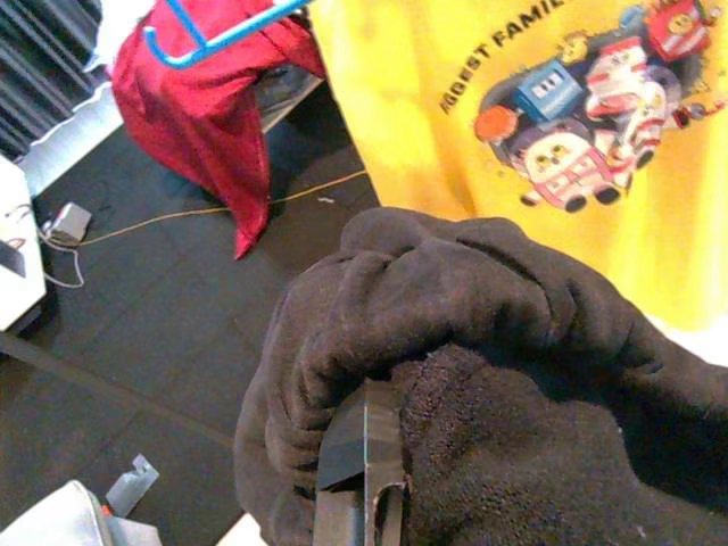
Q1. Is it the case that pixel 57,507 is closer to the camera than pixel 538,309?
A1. No.

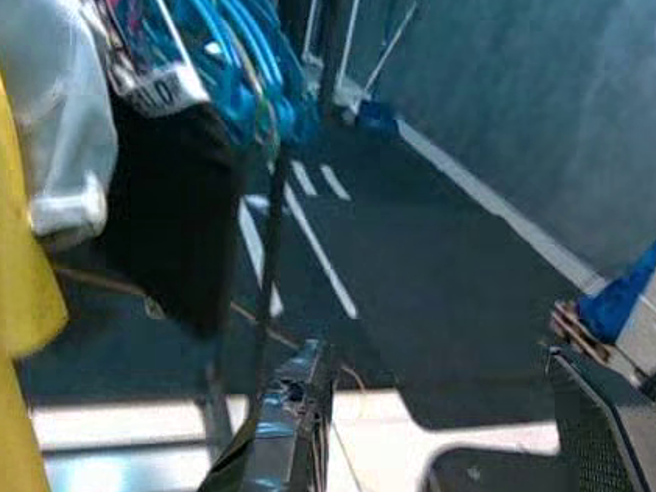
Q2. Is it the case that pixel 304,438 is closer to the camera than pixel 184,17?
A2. Yes.

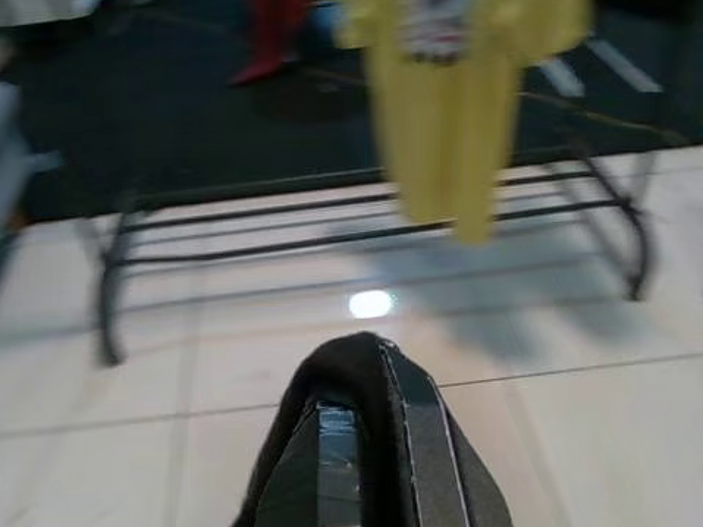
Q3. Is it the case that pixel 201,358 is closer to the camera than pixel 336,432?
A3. No.

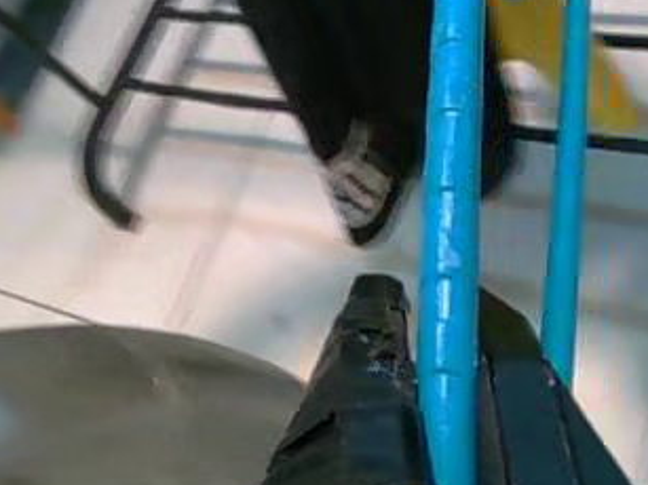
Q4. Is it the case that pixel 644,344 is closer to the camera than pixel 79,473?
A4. No.

